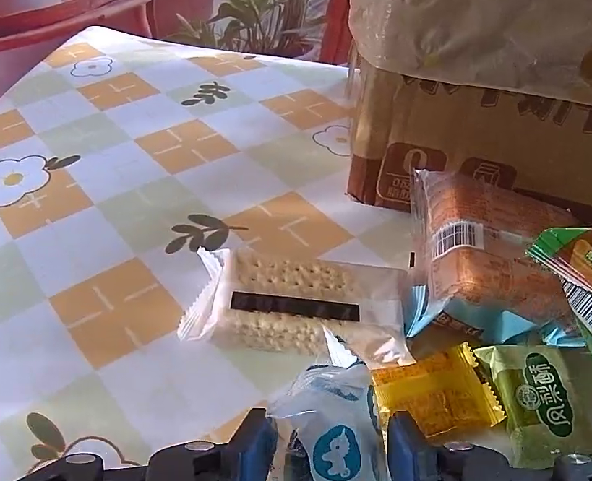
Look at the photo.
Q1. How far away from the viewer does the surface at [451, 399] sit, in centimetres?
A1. 22.4 cm

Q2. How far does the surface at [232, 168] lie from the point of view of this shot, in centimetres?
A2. 35.4 cm

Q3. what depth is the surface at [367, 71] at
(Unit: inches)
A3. 11.3 in

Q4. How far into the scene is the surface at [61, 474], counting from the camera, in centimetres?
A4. 8.5 cm

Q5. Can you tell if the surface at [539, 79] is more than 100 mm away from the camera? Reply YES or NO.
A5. YES

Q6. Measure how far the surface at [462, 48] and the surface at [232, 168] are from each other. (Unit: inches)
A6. 6.6 in

